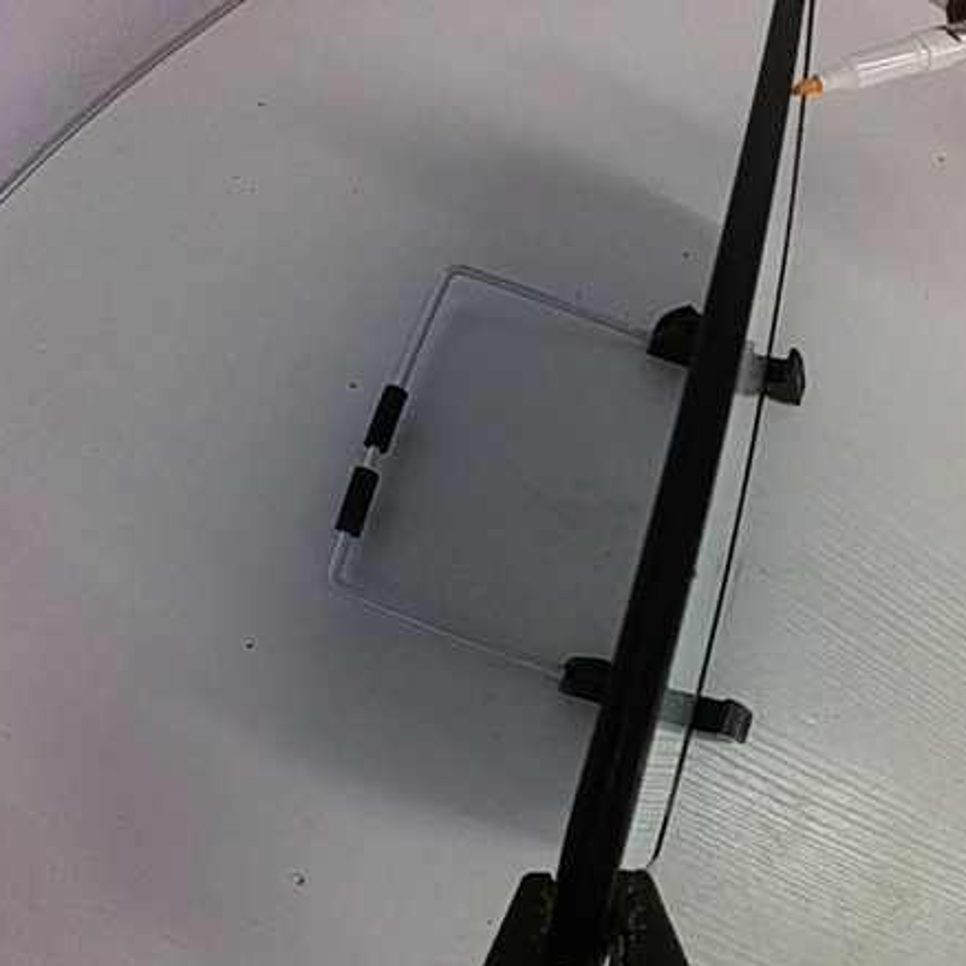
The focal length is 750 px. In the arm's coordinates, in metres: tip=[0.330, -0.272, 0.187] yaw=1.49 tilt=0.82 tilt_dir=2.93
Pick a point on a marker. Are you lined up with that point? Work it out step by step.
Marker: pixel (947, 45)
Where the gripper would land if lowered straight down: (594, 895)
Offset right in the picture: about 0.078 m
Offset up in the picture: about 0.165 m
Picture right, in the arm's axes = (cos(yaw), sin(yaw)) = (cos(1.49), sin(1.49)) = (0.081, 0.997)
Picture up, in the arm's axes = (-sin(yaw), cos(yaw)) = (-0.997, 0.081)
Move = offset right * picture right + offset up * picture up = 0.078 * (0.081, 0.997) + 0.165 * (-0.997, 0.081) = (-0.158, 0.091) m
Target = tip + move = (0.330, -0.272) + (-0.158, 0.091) = (0.172, -0.181) m
Length of the move = sqrt((-0.158)^2 + 0.091^2) = 0.182 m
Lined up (within 0.02 m)? 0.182 >= 0.02, so no
